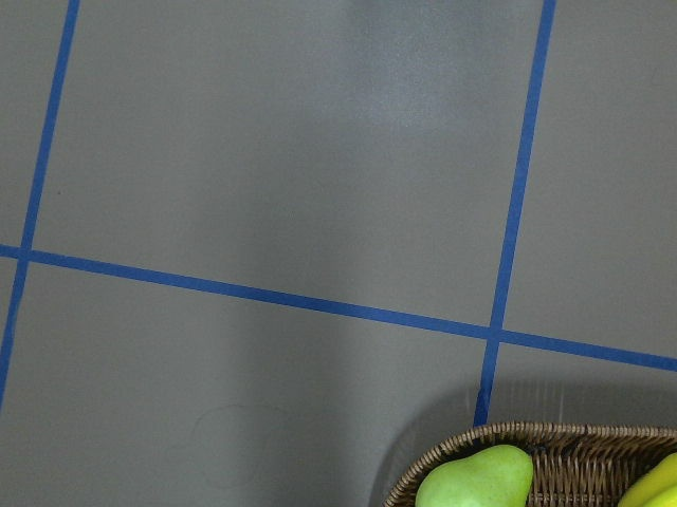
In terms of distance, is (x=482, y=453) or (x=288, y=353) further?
(x=288, y=353)

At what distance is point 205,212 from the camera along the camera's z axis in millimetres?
411

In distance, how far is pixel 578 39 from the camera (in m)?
0.39

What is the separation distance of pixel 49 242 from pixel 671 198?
51.6 centimetres

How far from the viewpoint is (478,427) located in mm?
355

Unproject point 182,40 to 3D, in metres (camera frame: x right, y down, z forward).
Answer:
(-0.133, -0.181, 0.416)

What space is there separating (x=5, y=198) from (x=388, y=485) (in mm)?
407

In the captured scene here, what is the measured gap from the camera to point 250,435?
403 millimetres

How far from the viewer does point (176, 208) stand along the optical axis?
412 mm

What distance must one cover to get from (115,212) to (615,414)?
1.446 feet

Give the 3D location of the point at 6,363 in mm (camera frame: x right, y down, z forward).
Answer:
(-286, 97, 418)

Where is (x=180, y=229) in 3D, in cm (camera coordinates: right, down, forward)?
(-13.4, -1.9, 41.2)

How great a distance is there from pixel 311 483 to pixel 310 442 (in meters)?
0.03

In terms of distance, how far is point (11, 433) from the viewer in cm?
41.6

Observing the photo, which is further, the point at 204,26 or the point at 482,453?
the point at 204,26

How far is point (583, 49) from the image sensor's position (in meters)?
0.39

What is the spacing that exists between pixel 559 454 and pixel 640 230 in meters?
0.19

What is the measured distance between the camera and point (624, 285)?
0.39 m

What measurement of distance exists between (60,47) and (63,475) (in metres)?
0.37

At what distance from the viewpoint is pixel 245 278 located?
0.41 m
